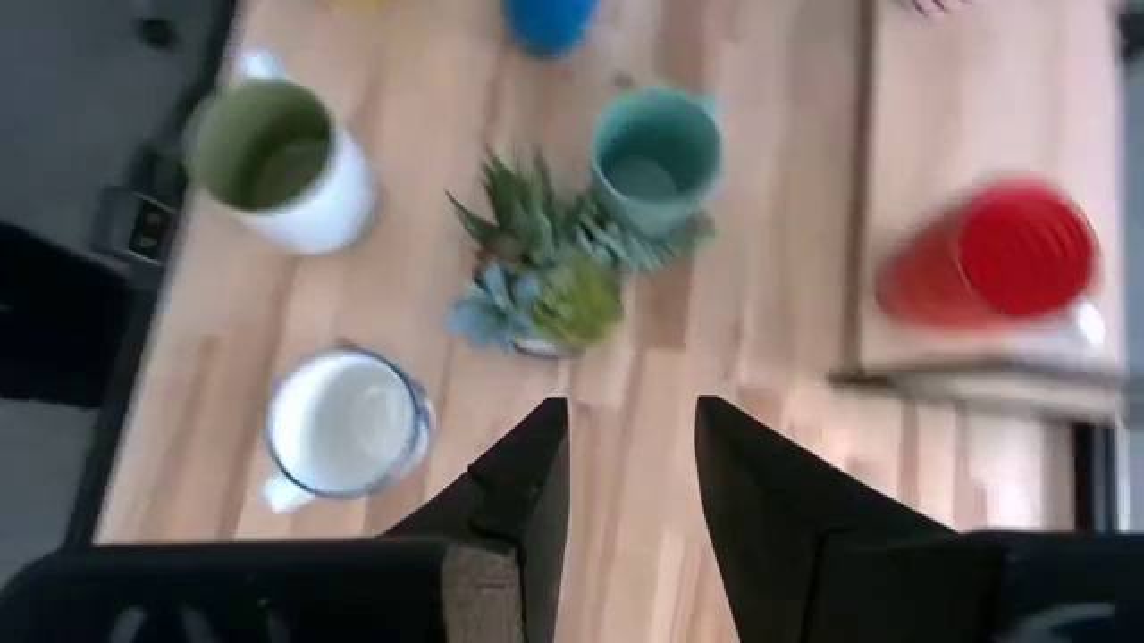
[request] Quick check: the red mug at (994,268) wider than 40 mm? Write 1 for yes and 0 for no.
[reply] 1
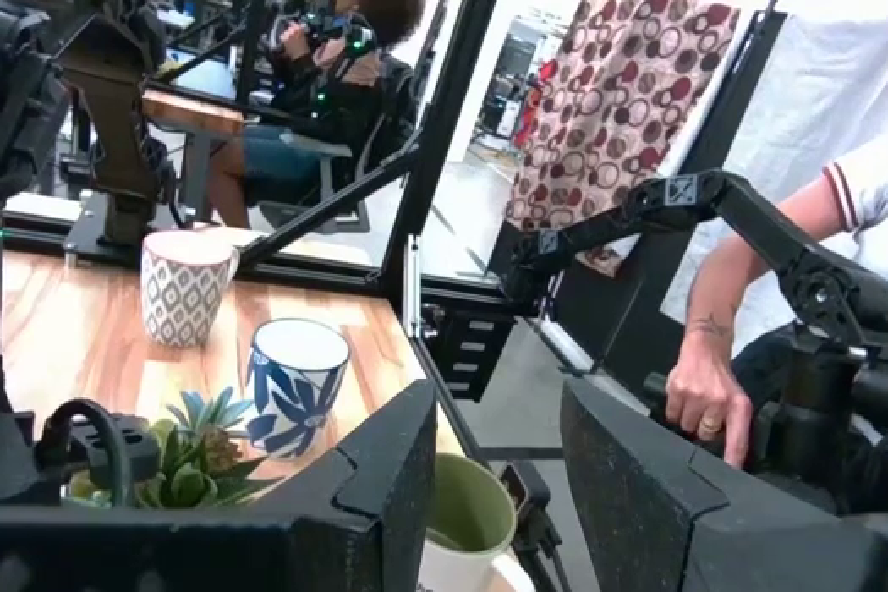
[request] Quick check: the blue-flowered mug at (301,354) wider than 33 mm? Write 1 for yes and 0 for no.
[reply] 1
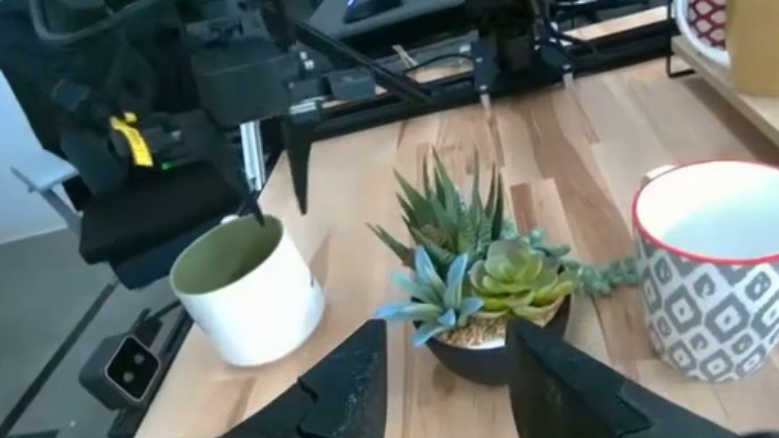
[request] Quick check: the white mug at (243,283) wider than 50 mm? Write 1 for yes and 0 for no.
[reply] 1
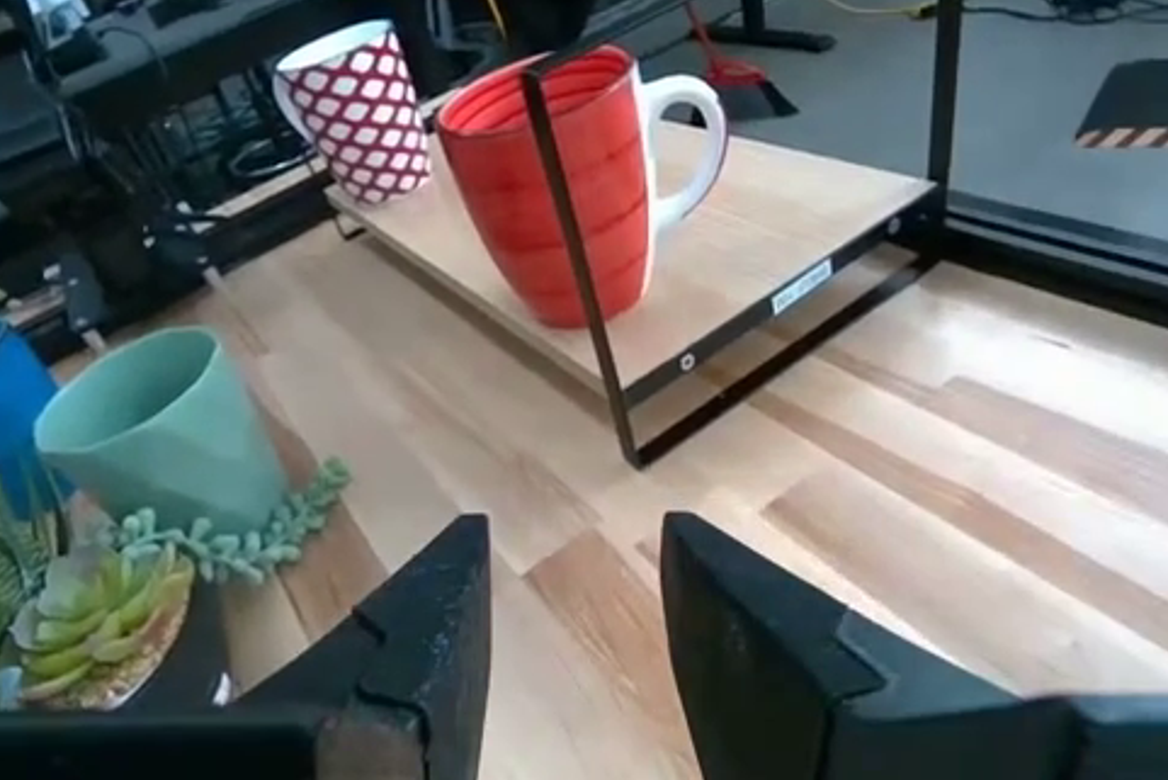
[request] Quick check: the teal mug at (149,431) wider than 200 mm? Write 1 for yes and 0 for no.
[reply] 0
